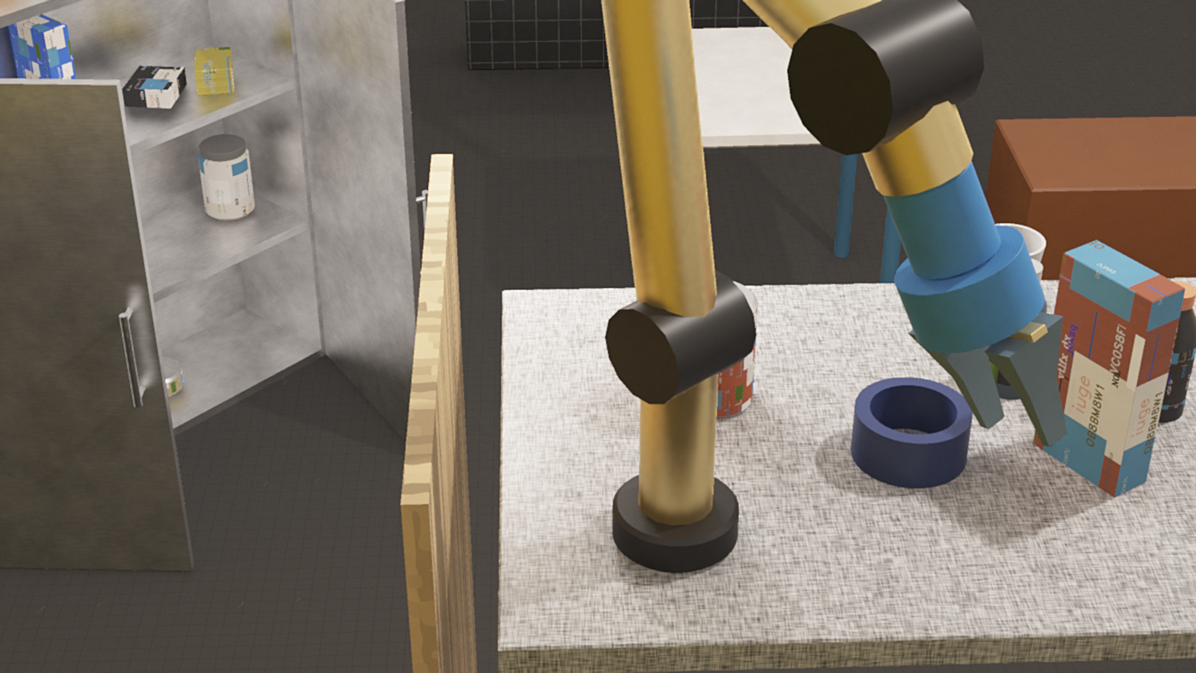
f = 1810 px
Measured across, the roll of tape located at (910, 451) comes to 0.10 meters.
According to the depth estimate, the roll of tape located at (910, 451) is 1.54 meters from the camera.
